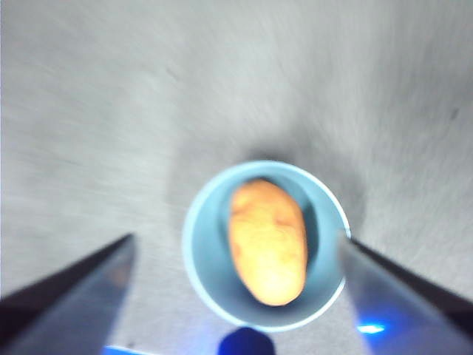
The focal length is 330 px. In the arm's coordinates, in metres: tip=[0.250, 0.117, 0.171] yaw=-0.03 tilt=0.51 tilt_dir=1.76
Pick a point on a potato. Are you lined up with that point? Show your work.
Potato: pixel (268, 242)
Going straight down, the gripper lands at: (258, 231)
Offset right in the image: about 0.007 m
Offset up in the image: about -0.007 m
Image right, in the arm's axes = (cos(yaw), sin(yaw)) = (cos(-0.03), sin(-0.03)) = (1.000, -0.030)
Image up, in the arm's axes = (-sin(yaw), cos(yaw)) = (0.030, 1.000)
Move = offset right * image right + offset up * image up = 0.007 * (1.000, -0.030) + (-0.007) * (0.030, 1.000) = (0.007, -0.007) m
Goal = tip + move = (0.250, 0.117) + (0.007, -0.007) = (0.257, 0.110) m
Distance to move = sqrt(0.007^2 + (-0.007)^2) = 0.010 m
Lined up (within 0.02 m)? 0.010 < 0.02, so yes
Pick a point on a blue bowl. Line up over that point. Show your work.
Blue bowl: pixel (210, 274)
Going straight down, the gripper lands at: (258, 231)
Offset right in the image: about -0.038 m
Offset up in the image: about -0.035 m
Image right, in the arm's axes = (cos(yaw), sin(yaw)) = (cos(-0.03), sin(-0.03)) = (1.000, -0.030)
Image up, in the arm's axes = (-sin(yaw), cos(yaw)) = (0.030, 1.000)
Move = offset right * image right + offset up * image up = -0.038 * (1.000, -0.030) + (-0.035) * (0.030, 1.000) = (-0.039, -0.034) m
Goal = tip + move = (0.250, 0.117) + (-0.039, -0.034) = (0.211, 0.083) m
Distance to move = sqrt((-0.039)^2 + (-0.034)^2) = 0.052 m
Lined up already (within 0.02 m)? 0.052 >= 0.02, so no
